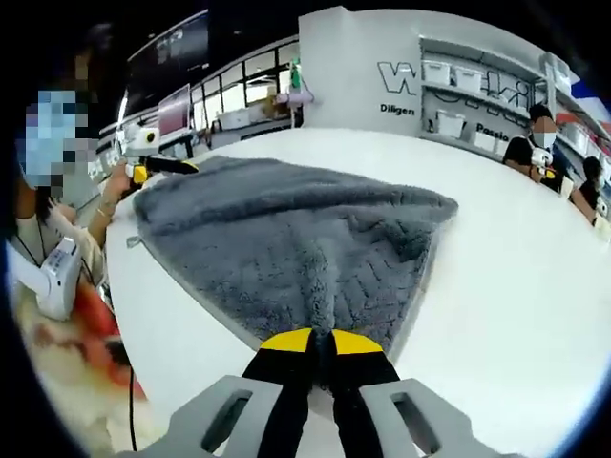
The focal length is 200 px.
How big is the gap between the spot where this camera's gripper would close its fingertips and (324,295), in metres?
0.018

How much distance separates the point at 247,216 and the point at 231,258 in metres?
0.074

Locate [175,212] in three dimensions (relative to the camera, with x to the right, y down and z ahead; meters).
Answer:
(-0.225, -0.041, 0.263)

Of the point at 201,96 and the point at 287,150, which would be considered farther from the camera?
the point at 201,96

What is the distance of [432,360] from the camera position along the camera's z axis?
0.310 feet

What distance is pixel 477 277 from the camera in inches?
5.61

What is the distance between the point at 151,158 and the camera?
0.993 feet

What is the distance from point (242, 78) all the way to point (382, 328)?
5.310 meters

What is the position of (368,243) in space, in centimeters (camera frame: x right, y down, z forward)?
(4.7, 0.6, 17.8)

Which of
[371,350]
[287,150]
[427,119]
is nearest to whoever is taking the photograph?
[371,350]

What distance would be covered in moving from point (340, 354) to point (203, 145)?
3.169m

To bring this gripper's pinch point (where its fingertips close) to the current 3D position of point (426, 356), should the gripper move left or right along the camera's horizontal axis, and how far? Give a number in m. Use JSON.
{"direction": "right", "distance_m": 0.058}

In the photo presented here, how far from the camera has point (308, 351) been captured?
0.279 feet

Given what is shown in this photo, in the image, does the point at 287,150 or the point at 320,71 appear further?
the point at 320,71

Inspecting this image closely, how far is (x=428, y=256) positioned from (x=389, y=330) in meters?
0.087

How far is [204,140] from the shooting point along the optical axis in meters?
2.354

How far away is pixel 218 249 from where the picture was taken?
0.605 feet

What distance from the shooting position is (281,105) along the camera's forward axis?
247.2cm

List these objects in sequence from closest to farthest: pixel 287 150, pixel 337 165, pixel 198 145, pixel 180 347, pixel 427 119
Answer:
pixel 180 347 → pixel 337 165 → pixel 287 150 → pixel 427 119 → pixel 198 145

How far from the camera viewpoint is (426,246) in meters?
0.166

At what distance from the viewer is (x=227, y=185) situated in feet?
1.065

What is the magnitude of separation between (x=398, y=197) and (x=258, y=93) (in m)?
4.697

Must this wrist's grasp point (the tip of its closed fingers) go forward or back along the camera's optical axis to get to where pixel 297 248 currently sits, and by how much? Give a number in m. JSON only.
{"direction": "forward", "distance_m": 0.049}

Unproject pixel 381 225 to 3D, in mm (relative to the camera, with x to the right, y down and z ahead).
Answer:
(63, -12, 189)

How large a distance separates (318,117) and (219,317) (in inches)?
119.86

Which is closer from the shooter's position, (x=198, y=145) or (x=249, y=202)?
(x=249, y=202)

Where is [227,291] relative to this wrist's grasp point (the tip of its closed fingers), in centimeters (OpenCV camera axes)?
(-8.1, -1.3, 1.6)
